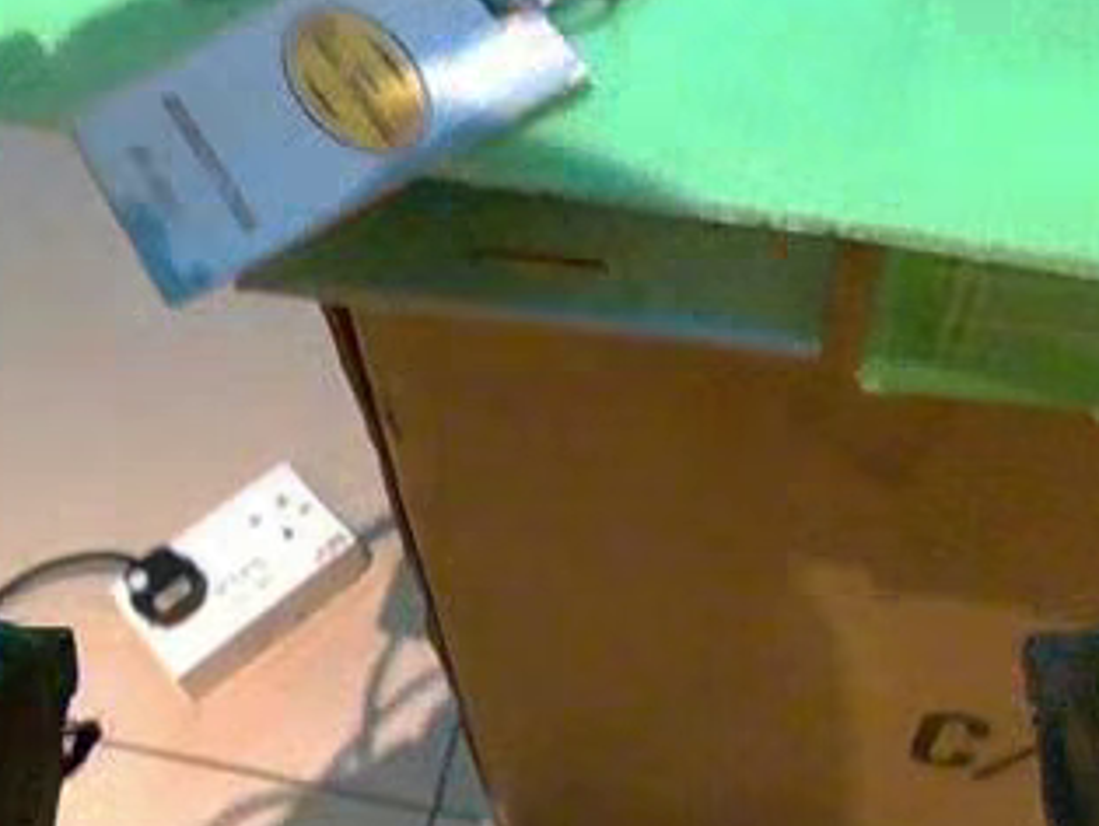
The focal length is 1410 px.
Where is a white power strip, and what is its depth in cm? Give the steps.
Pixel: (278, 554)
Edges: (151, 645), (326, 511)
Size in pixels = √((326 − 151)² + (645 − 511)²) = 220 px
Physical size ≈ 12.9 cm
Distance = focal length × physical size ÷ size in pixels = 1410 × 12.9 ÷ 220 = 82.7 cm
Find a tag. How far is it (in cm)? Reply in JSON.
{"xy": [400, 57], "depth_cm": 24.9}
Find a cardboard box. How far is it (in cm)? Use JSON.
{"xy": [736, 589], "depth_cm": 44.9}
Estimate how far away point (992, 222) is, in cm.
21.8
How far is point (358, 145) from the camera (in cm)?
24.1
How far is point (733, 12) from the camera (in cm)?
24.9
